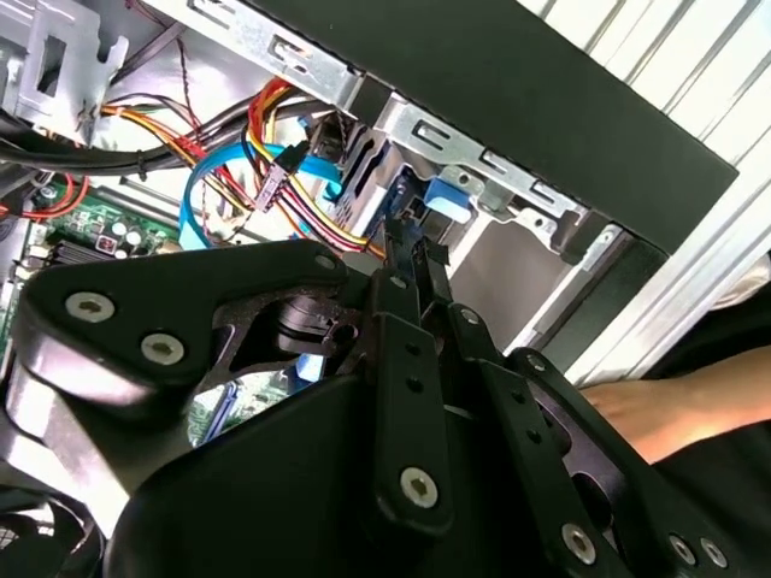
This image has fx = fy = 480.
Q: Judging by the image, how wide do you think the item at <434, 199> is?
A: The item at <434, 199>: about 1.1 cm.
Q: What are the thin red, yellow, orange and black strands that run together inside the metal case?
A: Electrical wires
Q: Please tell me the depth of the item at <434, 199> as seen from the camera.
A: That's 16.7 cm.
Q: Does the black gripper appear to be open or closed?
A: Closed, or nearly closed
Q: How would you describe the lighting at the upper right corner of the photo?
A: Very bright, almost washed out
